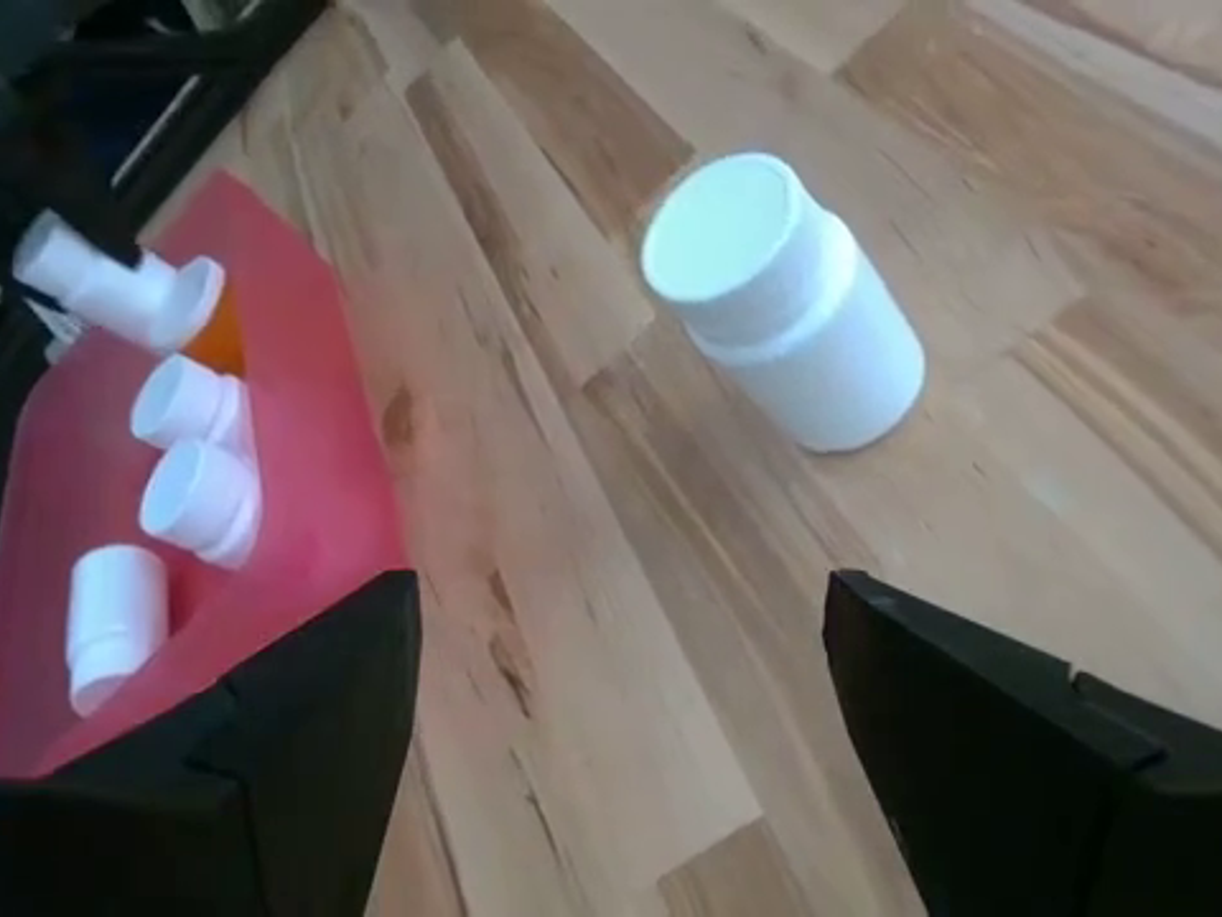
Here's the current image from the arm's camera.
need width of the small white bottle at (765, 278)
In inches, please. Number only. 1.4
What's the depth to the small white bottle at (765, 278)? In inches, please. Number only. 6.2
